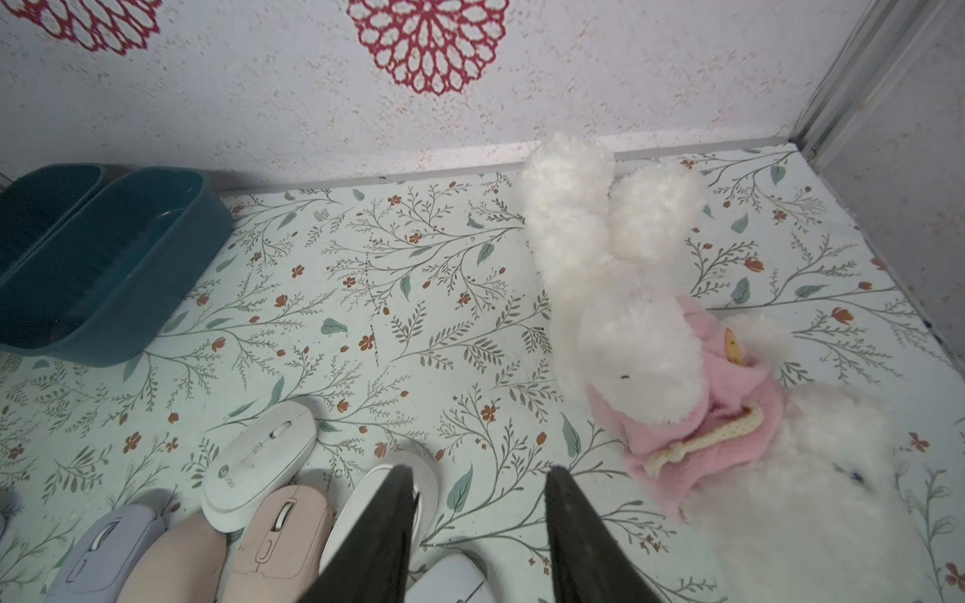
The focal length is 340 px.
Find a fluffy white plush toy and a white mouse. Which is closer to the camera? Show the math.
Fluffy white plush toy: at (759, 459), depth: about 16.0 cm
White mouse: at (259, 461), depth: about 26.9 cm
Compare the depths: 16.0 < 26.9
Closer: fluffy white plush toy
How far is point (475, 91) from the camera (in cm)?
43.6
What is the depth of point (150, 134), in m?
0.494
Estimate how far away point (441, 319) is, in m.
0.350
